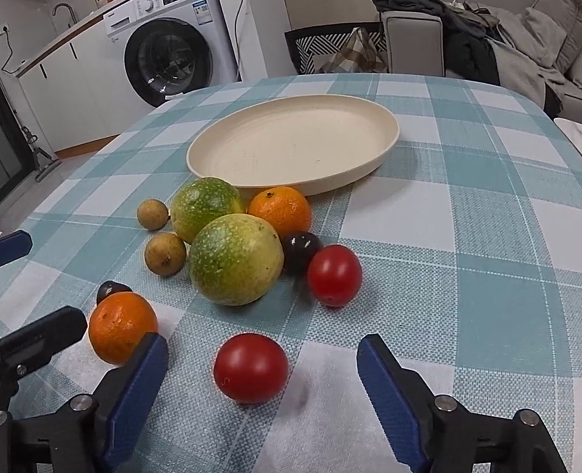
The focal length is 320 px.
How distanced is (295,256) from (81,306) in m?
0.164

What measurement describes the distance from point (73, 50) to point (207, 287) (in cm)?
208.5

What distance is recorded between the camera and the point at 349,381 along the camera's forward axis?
0.134 metres

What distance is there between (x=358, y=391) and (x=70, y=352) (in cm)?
18.1

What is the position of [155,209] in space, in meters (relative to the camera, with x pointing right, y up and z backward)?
(-0.108, 0.023, -0.238)

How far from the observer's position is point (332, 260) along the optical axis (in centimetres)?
15.5

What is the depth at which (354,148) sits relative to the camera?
28.6cm

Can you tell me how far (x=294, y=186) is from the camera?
8.41 inches

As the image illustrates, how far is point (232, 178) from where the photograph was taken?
278 millimetres

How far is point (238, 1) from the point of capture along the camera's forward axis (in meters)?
1.073

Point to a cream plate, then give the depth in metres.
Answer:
(381, 123), 0.294 metres

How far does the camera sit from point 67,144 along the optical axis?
192.7 centimetres

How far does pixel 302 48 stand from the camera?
1.538 metres

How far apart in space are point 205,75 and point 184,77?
0.192 m

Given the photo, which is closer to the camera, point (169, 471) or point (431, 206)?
point (169, 471)

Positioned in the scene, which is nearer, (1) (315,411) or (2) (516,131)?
(1) (315,411)

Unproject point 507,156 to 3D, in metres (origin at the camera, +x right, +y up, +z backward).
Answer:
(0.218, 0.083, -0.255)

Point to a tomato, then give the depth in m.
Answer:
[250,369], 0.117 m

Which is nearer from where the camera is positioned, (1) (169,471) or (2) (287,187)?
(1) (169,471)
